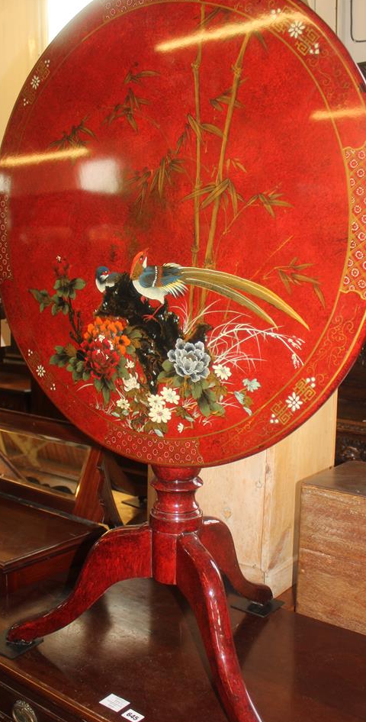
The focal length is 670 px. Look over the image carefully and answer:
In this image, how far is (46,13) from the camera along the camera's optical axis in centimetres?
414

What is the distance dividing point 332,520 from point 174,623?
0.36m

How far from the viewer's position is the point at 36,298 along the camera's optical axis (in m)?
1.11

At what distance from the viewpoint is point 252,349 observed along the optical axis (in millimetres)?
902

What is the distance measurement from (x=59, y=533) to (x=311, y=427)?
2.01 ft

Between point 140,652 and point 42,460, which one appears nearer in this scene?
point 140,652

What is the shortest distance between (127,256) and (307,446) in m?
0.70

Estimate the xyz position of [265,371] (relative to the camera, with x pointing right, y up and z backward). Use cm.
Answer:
(11, -1, -89)

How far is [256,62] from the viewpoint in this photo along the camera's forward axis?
0.88 m

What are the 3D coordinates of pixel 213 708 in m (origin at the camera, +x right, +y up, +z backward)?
(0.05, -0.52, -1.02)

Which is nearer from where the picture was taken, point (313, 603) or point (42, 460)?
point (313, 603)

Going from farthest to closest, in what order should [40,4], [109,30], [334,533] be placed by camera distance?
1. [40,4]
2. [334,533]
3. [109,30]

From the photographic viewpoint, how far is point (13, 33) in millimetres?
4271

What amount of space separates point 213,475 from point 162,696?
51cm

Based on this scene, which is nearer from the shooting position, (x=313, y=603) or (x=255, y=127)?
(x=255, y=127)

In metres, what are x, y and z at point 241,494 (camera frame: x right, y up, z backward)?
(0.12, -0.28, -1.43)

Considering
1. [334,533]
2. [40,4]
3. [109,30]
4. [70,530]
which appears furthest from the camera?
[40,4]

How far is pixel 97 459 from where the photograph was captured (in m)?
1.55

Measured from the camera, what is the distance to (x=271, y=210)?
0.87m

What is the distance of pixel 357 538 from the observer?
48.9 inches

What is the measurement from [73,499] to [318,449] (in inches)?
22.8

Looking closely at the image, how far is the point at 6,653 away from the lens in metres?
1.16

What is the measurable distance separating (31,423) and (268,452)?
2.12 ft
